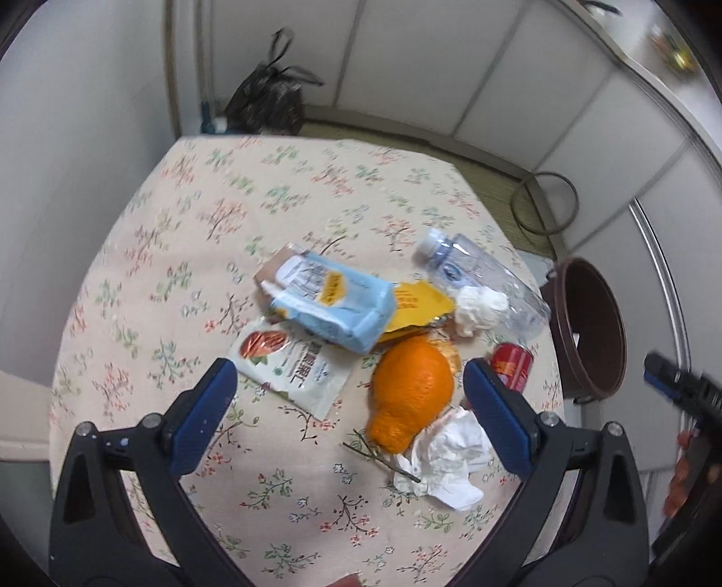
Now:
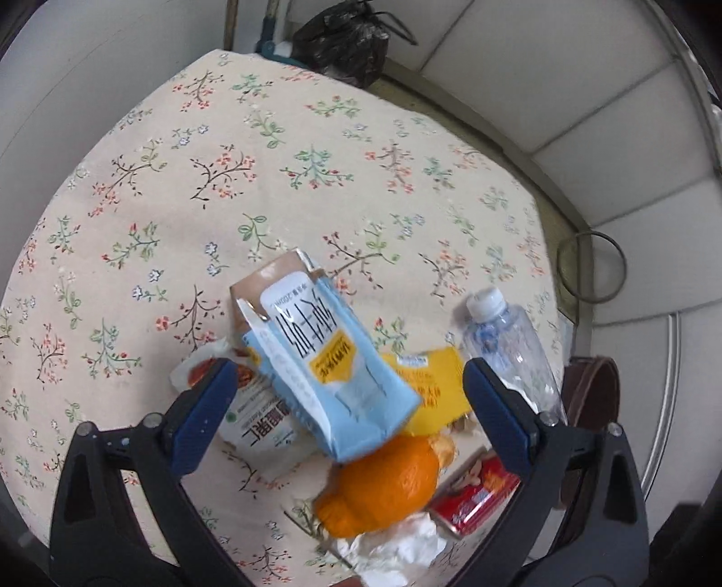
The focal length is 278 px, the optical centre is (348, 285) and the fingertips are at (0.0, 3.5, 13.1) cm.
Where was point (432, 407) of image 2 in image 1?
[414, 308]
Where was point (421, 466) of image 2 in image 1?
[429, 357]
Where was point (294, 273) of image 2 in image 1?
[291, 258]
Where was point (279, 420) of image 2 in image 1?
[313, 359]
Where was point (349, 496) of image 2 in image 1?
[386, 401]
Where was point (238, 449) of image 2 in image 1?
[290, 395]
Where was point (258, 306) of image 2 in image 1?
[276, 282]
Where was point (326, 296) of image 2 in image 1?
[316, 259]
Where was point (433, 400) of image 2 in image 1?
[413, 304]
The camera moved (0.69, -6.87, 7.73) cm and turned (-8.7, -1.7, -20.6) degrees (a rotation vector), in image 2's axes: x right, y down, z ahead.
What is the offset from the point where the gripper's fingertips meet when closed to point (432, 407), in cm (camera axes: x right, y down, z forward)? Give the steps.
Match in image 1: (414, 308)
Lens distortion: too large to triangulate
Depth by eye ≈ 15.2 cm
Right of the camera ≈ 5.2 cm
Down from the camera ≈ 7.5 cm
Offset = (right, down, depth) - fingertips = (5.2, 7.5, 15.2) - (0.0, 3.5, 13.1) = (5.2, 4.0, 2.1) cm
Between the fingers? no
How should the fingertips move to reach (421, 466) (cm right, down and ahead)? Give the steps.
Match in image 1: (429, 357)
Lens distortion: too large to triangulate
Depth by eye ≈ 14.6 cm
Right of the camera ≈ 4.7 cm
Down from the camera ≈ 11.6 cm
Offset = (right, down, depth) - fingertips = (4.7, 11.6, 14.6) - (0.0, 3.5, 13.1) = (4.7, 8.1, 1.5) cm
Between the fingers? no
